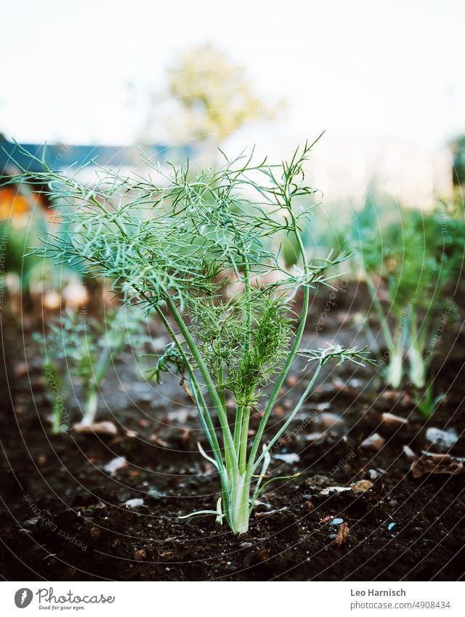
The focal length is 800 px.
> Taking depth into account, what's the distance between the plant stem seen at 244,440 and the green stalk seen at 290,354 (cm)?
around 8.4 centimeters
> Which is farther away in this picture, the pebble seen at 96,428 or the green stalk seen at 290,354?
the pebble
> What's the camera's distance to the plant stem seen at 244,440 (cm)?
around 61.9 centimeters
> Could you tell me how long the pebble seen at 96,428 is in the real world (cm)?
around 5.0 centimeters
